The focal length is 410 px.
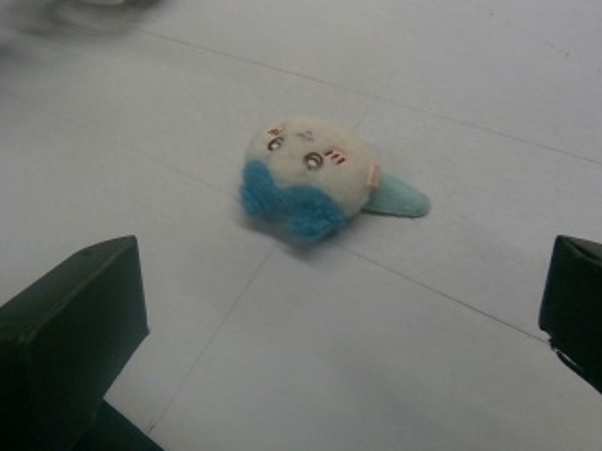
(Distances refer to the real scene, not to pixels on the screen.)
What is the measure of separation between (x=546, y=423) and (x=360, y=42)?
0.737ft

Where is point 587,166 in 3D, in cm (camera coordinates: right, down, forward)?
(13.4, -2.8, 18.9)

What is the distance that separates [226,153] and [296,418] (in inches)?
5.61

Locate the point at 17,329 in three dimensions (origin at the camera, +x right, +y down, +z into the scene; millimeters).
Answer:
(-41, 15, 58)

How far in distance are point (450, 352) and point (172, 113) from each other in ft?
0.680

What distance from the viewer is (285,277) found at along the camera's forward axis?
0.187 m

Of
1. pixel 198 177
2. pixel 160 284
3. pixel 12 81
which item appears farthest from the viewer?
pixel 12 81

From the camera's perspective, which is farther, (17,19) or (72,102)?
(17,19)

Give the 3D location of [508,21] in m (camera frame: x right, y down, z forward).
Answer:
(0.126, -0.124, 0.245)

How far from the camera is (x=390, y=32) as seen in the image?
0.257 metres

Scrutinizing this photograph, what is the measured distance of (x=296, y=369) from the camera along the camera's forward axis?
0.166 metres

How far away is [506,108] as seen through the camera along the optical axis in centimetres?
21.4

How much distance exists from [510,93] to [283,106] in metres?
0.126

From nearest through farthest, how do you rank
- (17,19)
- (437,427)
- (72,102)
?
1. (437,427)
2. (72,102)
3. (17,19)

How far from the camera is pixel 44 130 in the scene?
0.882 feet

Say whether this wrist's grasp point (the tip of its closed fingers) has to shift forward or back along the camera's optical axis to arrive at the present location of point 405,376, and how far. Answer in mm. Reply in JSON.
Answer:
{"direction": "forward", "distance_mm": 45}

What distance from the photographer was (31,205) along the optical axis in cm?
23.7

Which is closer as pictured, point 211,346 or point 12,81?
point 211,346

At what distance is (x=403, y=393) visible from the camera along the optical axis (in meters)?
0.155

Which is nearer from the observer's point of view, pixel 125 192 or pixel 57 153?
pixel 125 192

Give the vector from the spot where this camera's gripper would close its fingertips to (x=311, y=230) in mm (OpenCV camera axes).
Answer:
(-5, -4, 63)

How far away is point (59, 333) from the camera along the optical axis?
0.208 ft

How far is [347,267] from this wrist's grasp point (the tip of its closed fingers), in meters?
0.074

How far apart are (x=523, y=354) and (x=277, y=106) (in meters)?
0.179

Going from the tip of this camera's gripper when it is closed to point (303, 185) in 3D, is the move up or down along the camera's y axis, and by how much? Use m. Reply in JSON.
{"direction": "up", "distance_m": 0.024}

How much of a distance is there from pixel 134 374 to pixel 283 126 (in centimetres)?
12.8

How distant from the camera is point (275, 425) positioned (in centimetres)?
15.7
